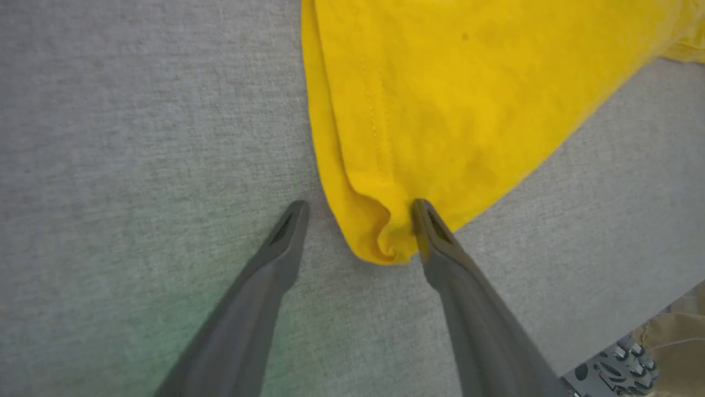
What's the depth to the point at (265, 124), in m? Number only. 0.097
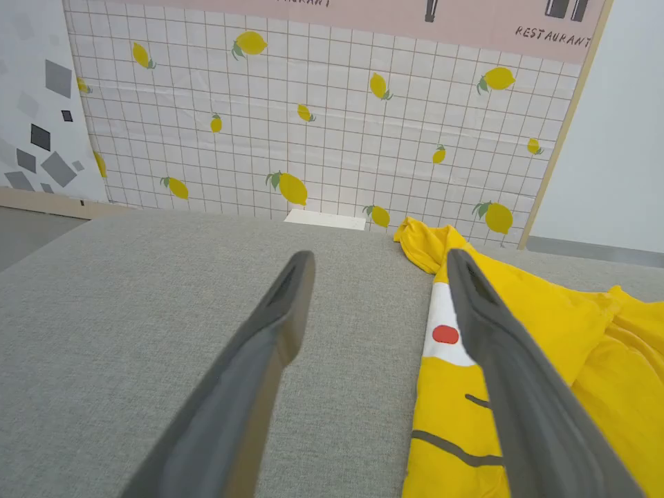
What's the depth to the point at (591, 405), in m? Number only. 0.231
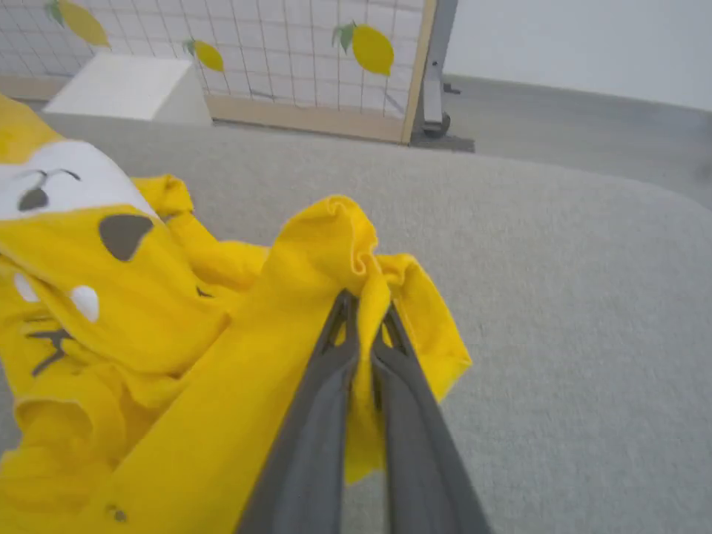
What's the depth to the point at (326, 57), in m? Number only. 0.695
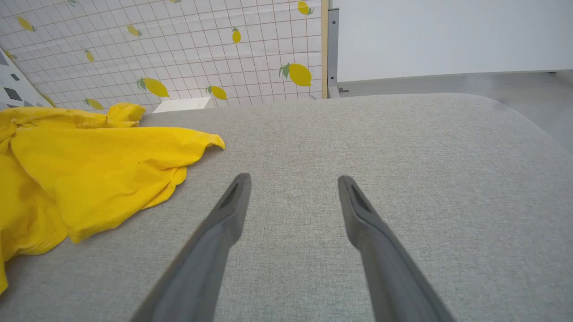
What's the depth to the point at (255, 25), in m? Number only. 0.711
